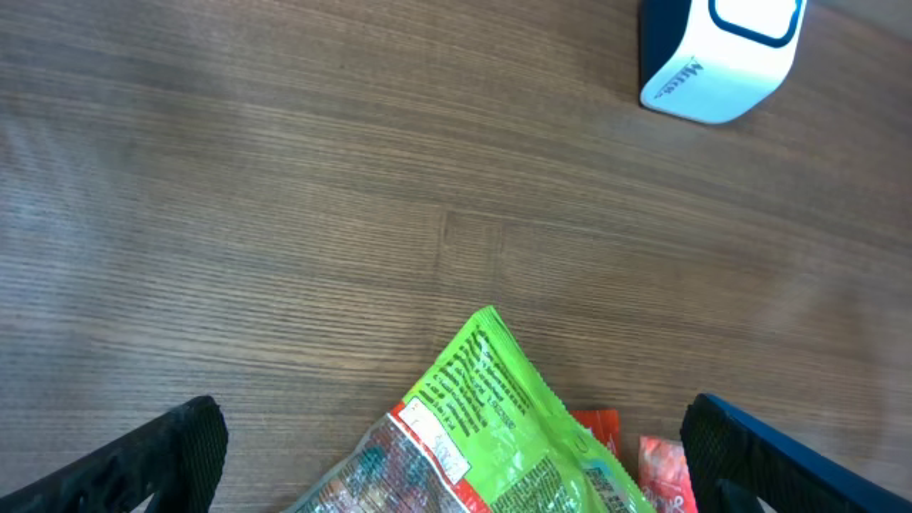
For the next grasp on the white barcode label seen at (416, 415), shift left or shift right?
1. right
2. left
2

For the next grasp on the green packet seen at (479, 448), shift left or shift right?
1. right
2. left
1

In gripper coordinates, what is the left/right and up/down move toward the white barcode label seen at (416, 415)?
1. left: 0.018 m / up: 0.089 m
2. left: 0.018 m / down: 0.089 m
2

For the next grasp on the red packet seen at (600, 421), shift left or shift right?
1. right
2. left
1

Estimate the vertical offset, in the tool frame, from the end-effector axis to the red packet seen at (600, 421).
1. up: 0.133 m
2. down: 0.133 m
2

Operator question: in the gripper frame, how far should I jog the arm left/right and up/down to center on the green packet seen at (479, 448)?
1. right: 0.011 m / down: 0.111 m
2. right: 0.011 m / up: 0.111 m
1

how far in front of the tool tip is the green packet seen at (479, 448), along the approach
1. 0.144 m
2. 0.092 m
2

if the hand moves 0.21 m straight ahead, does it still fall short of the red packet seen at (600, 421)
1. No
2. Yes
1

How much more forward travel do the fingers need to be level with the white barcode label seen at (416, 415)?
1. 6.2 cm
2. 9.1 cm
2

